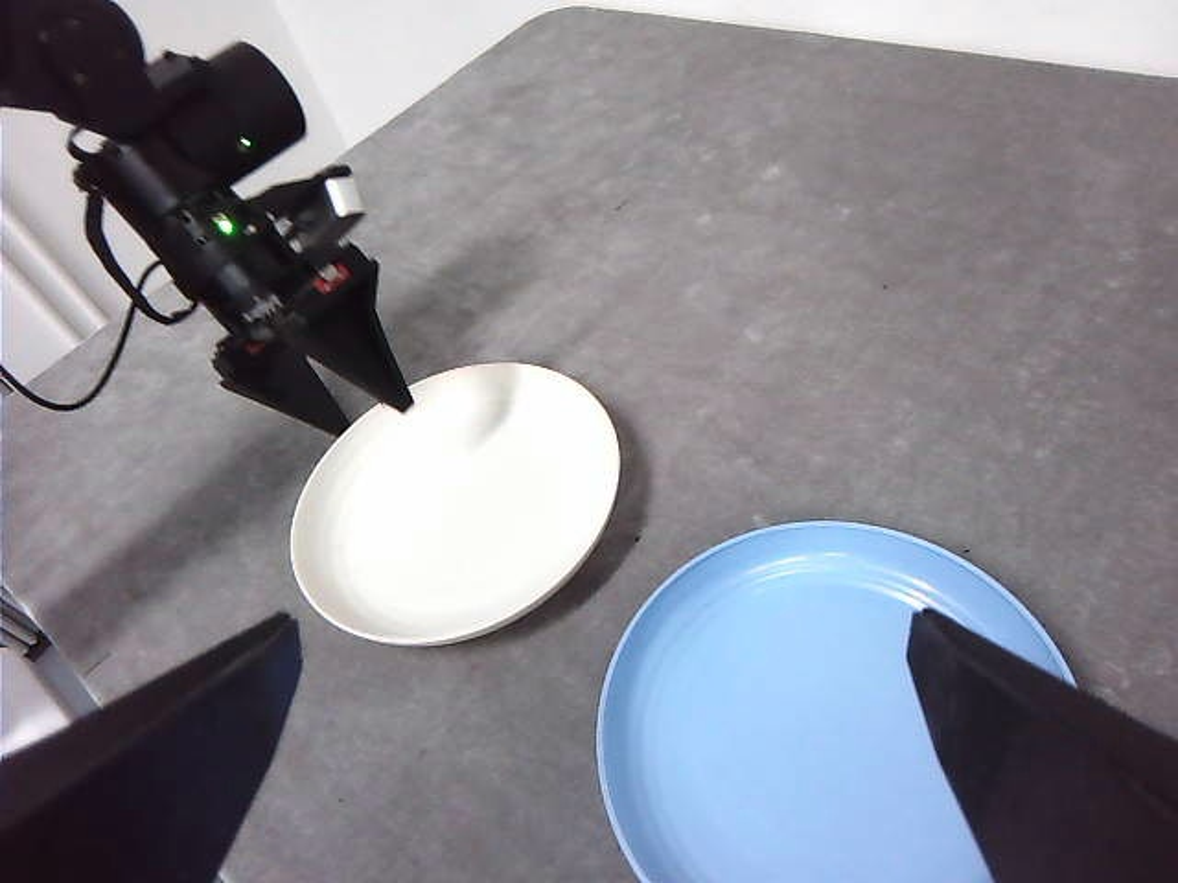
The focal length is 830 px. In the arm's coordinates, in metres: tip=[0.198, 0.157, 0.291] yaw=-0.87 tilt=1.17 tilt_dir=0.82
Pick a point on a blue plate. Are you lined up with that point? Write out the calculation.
Blue plate: at (766, 749)
Spot straight below the gripper: below the picture
Gap right in the picture ≈ 0.004 m
Gap up in the picture ≈ 0.096 m
Picture right, in the arm's axes = (cos(yaw), sin(yaw)) = (cos(-0.87), sin(-0.87)) = (0.645, -0.764)
Picture up, in the arm's axes = (-sin(yaw), cos(yaw)) = (0.764, 0.645)
Move = gap right * picture right + gap up * picture up = 0.004 * (0.645, -0.764) + 0.096 * (0.764, 0.645) = (0.076, 0.059) m
New position = tip + move = (0.198, 0.157) + (0.076, 0.059) = (0.274, 0.216) m
Length of the move = sqrt(0.076^2 + 0.059^2) = 0.096 m
Lined up (within 0.02 m)? 0.096 >= 0.02, so no
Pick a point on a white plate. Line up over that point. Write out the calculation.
White plate: at (448, 514)
Spot straight below the gripper: below the picture
Gap right in the picture ≈ -0.161 m
Gap up in the picture ≈ 0.250 m
Picture right, in the arm's axes = (cos(yaw), sin(yaw)) = (cos(-0.87), sin(-0.87)) = (0.645, -0.764)
Picture up, in the arm's axes = (-sin(yaw), cos(yaw)) = (0.764, 0.645)
Move = gap right * picture right + gap up * picture up = -0.161 * (0.645, -0.764) + 0.250 * (0.764, 0.645) = (0.087, 0.284) m
New position = tip + move = (0.198, 0.157) + (0.087, 0.284) = (0.285, 0.441) m
Length of the move = sqrt(0.087^2 + 0.284^2) = 0.297 m
Lined up before moving (within 0.02 m)? 0.297 >= 0.02, so no
